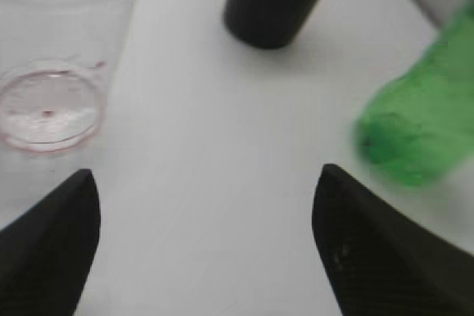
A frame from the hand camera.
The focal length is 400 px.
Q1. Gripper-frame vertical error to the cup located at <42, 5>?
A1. up 0.051 m

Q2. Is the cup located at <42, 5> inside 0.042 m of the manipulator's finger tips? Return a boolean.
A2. false

